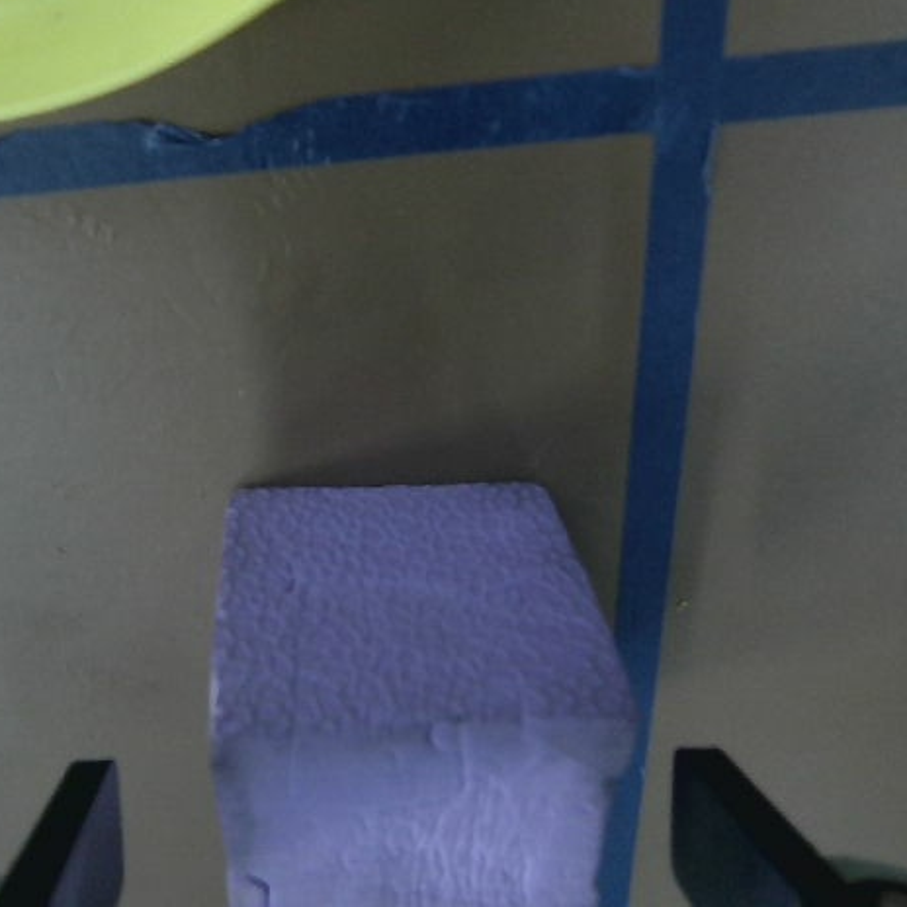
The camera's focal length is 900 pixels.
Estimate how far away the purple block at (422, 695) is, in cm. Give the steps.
Physical span ≈ 5.8 cm
Endpoints: (214, 695), (628, 695)
Apparent span = 628 − 214 = 414 px
Depth = focal length × physical span ÷ apparent span = 900 × 5.8 ÷ 414 = 12.6 cm
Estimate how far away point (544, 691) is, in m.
0.126
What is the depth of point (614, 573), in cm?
18.5
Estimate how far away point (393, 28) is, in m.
0.135
